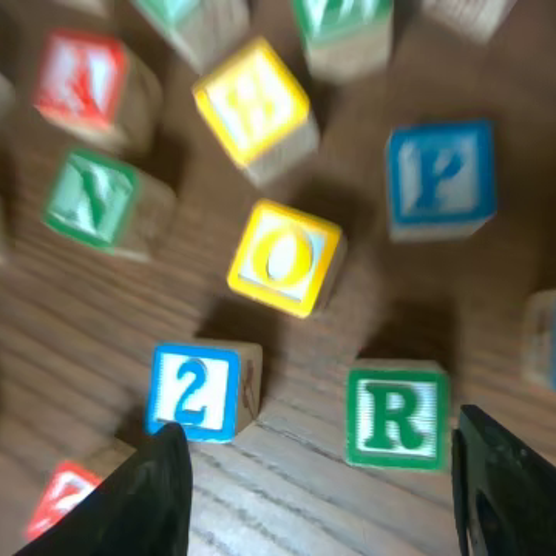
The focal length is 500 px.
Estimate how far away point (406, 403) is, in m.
0.152
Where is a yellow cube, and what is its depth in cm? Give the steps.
Pixel: (292, 244)
Edges: (271, 304), (305, 213)
Size in pixels = √((305 - 271)² + (304 - 213)²) = 97 px
True size ≈ 3.1 cm
Depth = focal length · true size / size in pixels = 500 · 3.1 / 97 = 16.0 cm
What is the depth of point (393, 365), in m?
0.166
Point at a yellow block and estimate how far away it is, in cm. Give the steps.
Pixel: (252, 99)
Edges: (213, 130), (290, 73)
Size in pixels = √((290 - 213)² + (130 - 73)²) = 96 px
True size ≈ 3.2 cm
Depth = focal length · true size / size in pixels = 500 · 3.2 / 96 = 16.7 cm
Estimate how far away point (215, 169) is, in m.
0.198
